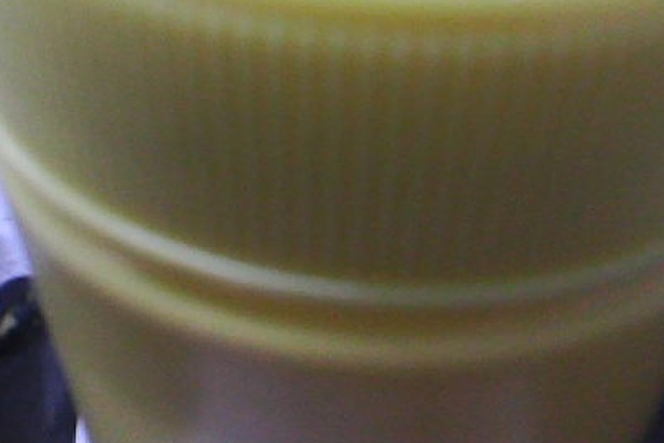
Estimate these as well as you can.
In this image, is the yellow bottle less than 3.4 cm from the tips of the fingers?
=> no
